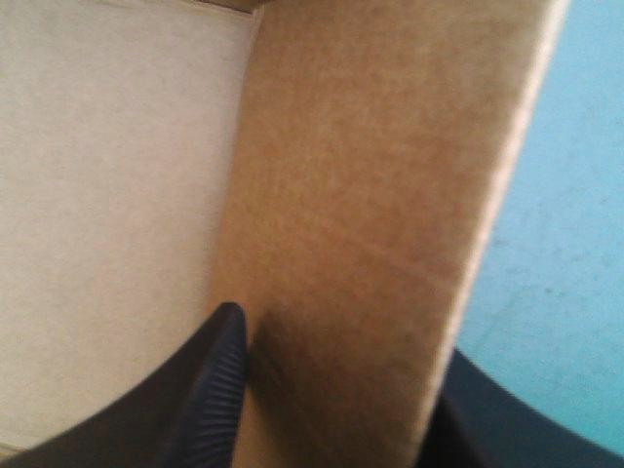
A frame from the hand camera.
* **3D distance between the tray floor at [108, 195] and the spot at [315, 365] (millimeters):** 114
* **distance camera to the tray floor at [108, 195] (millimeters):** 176
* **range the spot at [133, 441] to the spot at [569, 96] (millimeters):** 175
